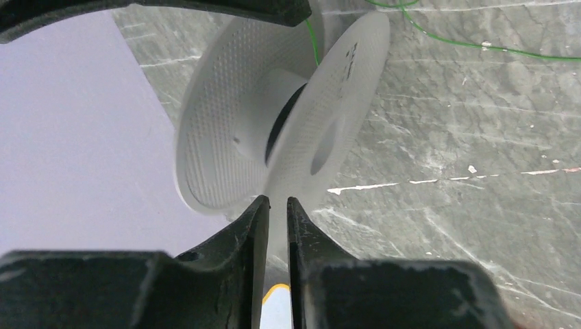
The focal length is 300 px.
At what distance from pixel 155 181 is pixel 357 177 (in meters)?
0.354

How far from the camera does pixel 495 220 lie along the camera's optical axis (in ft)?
0.963

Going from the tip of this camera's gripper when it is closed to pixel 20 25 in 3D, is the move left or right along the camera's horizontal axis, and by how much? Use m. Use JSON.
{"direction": "left", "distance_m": 0.074}

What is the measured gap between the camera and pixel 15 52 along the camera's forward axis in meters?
0.401

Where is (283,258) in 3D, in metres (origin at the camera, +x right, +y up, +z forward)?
(-0.011, -0.172, 0.551)

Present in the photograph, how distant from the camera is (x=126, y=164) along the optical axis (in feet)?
1.597

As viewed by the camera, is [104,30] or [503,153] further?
[104,30]

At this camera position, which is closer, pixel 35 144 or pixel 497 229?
pixel 497 229

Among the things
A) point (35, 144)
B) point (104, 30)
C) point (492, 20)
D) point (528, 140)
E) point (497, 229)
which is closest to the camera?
point (492, 20)

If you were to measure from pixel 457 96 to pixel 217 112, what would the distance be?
0.209 metres

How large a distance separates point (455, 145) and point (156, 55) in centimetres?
44.4

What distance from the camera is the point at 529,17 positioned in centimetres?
20.9

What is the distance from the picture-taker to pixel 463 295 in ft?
0.104

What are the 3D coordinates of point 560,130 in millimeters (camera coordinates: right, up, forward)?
(213, 28, 230)

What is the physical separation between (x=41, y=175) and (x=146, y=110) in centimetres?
18.3

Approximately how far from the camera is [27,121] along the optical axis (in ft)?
1.323

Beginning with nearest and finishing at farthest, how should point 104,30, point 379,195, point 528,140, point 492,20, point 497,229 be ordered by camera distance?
point 492,20 → point 528,140 → point 497,229 → point 379,195 → point 104,30

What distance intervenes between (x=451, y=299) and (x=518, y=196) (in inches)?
12.14

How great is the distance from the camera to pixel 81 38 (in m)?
0.456

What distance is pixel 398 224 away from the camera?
36.4cm

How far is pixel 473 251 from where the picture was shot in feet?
1.065

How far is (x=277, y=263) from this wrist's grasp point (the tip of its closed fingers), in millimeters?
457

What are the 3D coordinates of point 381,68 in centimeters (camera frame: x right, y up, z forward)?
(8.7, 9.3, 27.9)

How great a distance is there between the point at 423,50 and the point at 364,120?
8.8cm

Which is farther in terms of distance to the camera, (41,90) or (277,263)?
(277,263)

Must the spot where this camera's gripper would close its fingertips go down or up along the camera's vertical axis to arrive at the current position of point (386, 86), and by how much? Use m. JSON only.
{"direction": "up", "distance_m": 0.096}

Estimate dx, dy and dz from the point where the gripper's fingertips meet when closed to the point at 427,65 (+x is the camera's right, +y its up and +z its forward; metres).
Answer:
(0.128, 0.107, 0.111)
